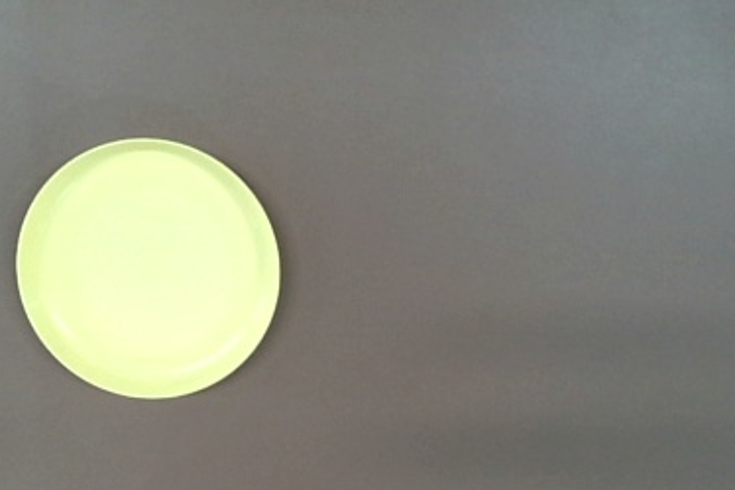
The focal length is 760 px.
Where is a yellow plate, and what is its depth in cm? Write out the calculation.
Pixel: (148, 272)
Opposite edges: (16, 267), (278, 267)
Size in the image = 278 - 16 = 262 px
True size ≈ 18.5 cm
Depth = focal length × true size / size in the image = 760 × 18.5 / 262 = 53.7 cm
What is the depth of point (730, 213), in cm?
54.0
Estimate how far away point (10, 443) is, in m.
0.584
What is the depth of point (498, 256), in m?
0.548
